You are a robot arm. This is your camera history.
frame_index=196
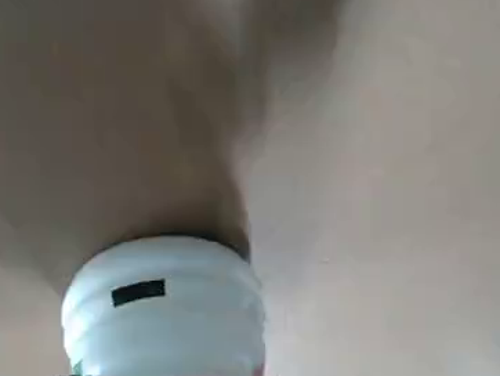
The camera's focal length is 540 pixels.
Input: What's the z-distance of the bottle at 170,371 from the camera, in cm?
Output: ~12.6cm
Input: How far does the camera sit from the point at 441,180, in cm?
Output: ~15.4cm
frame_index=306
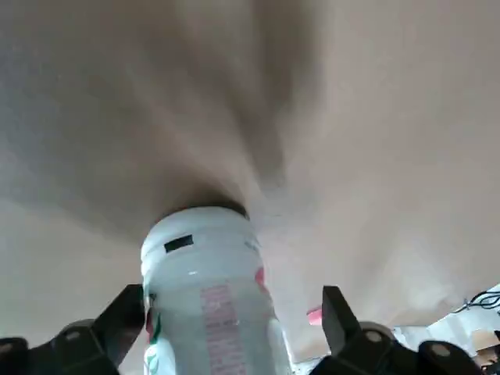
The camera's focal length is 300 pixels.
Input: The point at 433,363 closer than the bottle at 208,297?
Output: Yes
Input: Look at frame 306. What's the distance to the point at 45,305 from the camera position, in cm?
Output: ~20.6cm
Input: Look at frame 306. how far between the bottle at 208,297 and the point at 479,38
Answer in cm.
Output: ~14.5cm
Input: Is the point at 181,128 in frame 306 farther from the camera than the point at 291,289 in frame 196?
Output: No
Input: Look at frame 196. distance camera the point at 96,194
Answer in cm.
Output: ~13.0cm
